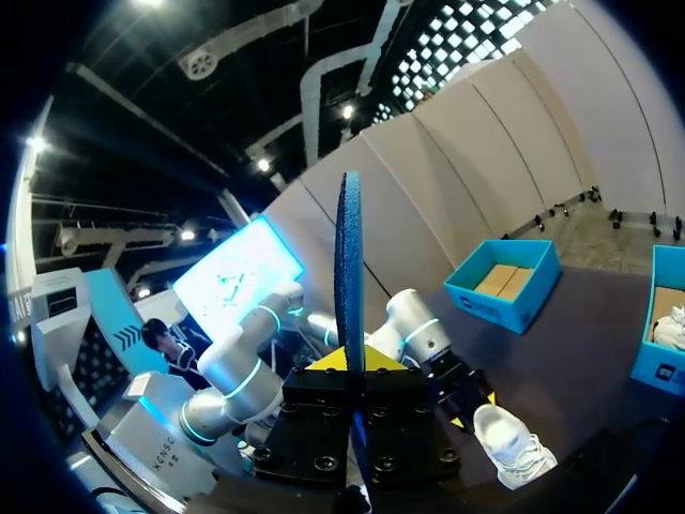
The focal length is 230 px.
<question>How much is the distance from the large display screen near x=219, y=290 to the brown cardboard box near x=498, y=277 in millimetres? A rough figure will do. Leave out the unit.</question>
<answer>1903</answer>
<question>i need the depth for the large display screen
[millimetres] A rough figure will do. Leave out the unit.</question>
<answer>1597</answer>
